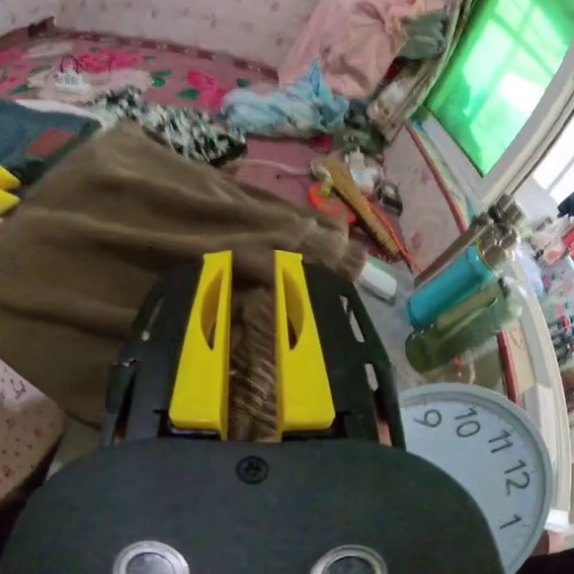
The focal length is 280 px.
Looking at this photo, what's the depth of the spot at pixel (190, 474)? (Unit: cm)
4.6 cm
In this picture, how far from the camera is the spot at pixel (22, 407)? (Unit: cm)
26.9 cm
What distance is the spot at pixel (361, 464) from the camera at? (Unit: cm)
5.1 cm
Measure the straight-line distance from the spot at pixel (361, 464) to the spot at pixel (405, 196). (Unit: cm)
119.0 cm
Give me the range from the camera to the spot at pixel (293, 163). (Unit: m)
0.942 m
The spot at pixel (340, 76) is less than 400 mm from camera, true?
no
